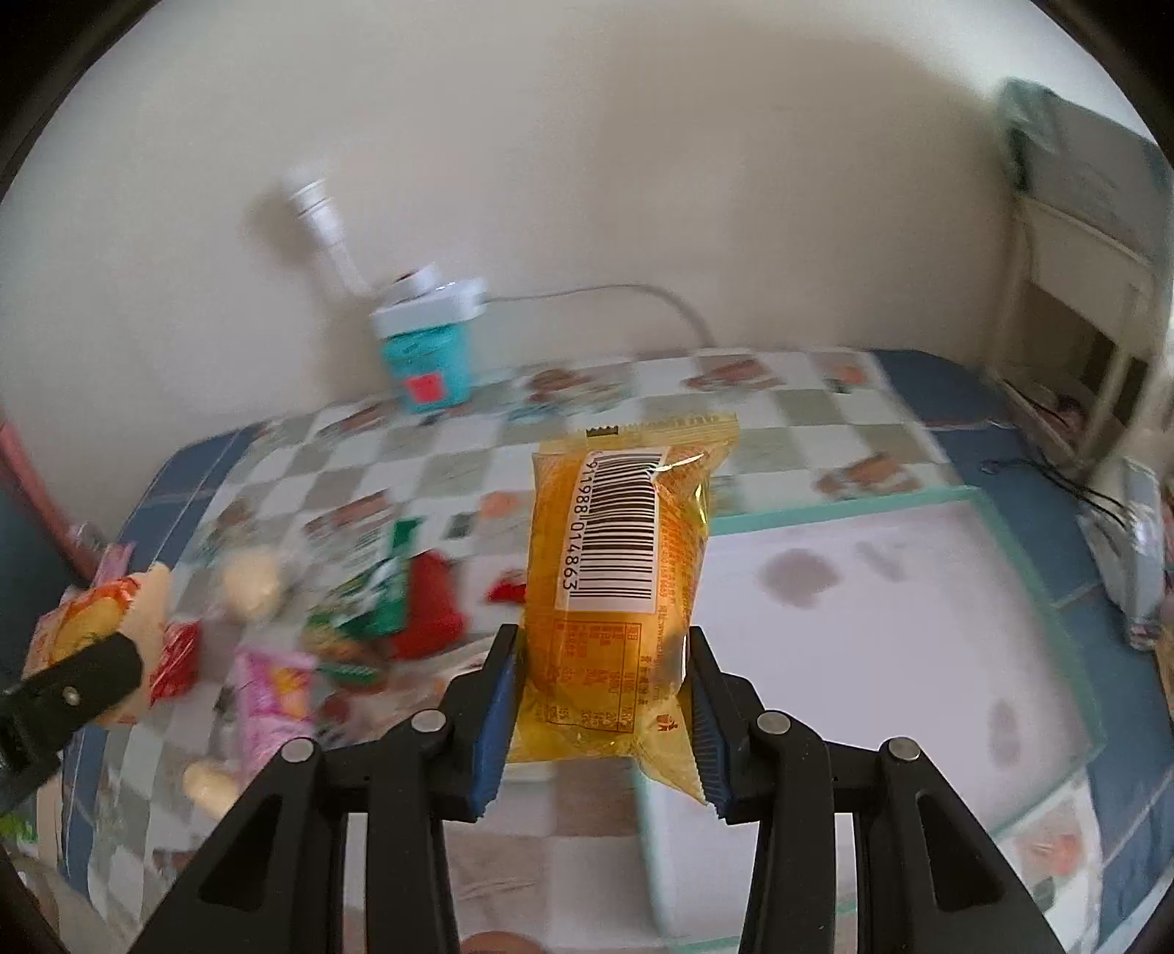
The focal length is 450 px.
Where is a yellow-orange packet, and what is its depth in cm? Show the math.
Position in the image: (621, 498)
Edges: (527, 588), (692, 605)
Size in the image = √((692 - 527)² + (605 - 588)²) = 166 px
Physical size ≈ 4.2 cm
Depth = focal length · physical size / size in the image = 450 · 4.2 / 166 = 11.4 cm
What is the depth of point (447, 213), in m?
0.37
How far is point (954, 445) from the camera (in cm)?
34.1
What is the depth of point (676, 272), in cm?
43.1
